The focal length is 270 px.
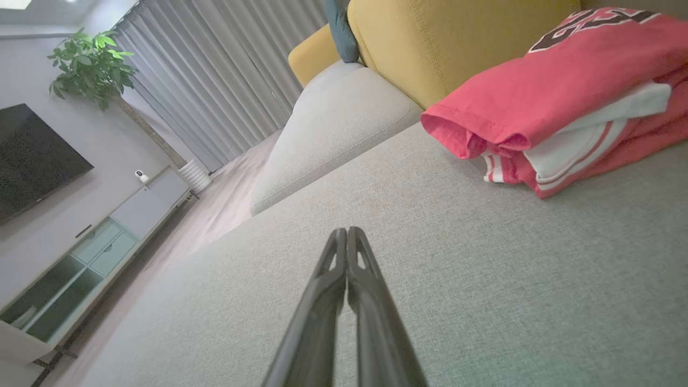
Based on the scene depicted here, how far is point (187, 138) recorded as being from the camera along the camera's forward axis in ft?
12.735

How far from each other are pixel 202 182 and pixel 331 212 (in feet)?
11.805

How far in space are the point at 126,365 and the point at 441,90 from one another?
748 mm

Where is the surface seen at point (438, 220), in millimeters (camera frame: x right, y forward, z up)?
(88, 247, -5)

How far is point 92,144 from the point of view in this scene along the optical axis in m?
2.613

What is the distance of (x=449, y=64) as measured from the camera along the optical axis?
520 millimetres

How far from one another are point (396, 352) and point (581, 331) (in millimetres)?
154

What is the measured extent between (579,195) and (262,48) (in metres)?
3.948

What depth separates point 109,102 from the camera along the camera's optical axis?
2.940 metres

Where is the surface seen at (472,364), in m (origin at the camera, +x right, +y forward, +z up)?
(0.079, 0.162, -0.093)

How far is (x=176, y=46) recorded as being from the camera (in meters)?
3.232

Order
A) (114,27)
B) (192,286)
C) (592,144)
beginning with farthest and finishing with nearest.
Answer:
(114,27) > (192,286) > (592,144)

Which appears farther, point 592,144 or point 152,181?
point 152,181

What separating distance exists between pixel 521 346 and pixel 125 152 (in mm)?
3862

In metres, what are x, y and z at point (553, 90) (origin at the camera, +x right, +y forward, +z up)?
(0.154, 0.189, 0.092)

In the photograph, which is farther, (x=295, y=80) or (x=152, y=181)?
(x=295, y=80)

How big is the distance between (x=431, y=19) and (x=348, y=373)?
57.8cm

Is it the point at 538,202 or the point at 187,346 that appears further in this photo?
the point at 187,346

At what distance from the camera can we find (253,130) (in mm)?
3857

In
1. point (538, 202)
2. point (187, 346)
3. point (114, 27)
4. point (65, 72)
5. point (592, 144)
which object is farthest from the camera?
point (114, 27)

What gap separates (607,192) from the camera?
184mm

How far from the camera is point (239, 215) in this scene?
74.11 inches

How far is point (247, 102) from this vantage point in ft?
11.969
